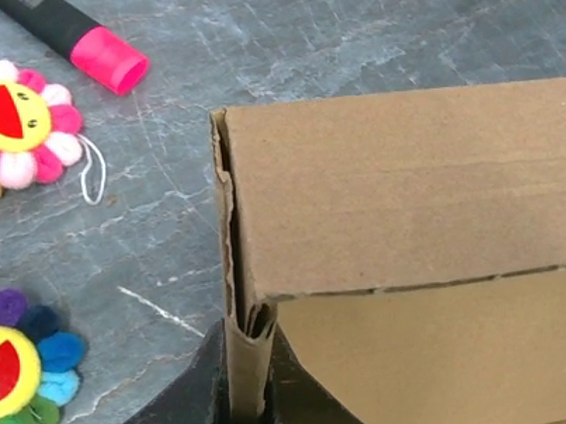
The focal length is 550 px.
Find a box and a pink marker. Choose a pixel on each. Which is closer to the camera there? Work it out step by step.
Box: at (469, 256), depth ≈ 8.3 cm
Pink marker: at (40, 10), depth ≈ 29.4 cm
Comparison: 8.3 < 29.4
Closer: box
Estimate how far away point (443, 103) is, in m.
0.105
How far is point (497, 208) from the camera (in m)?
0.088
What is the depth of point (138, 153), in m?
0.290
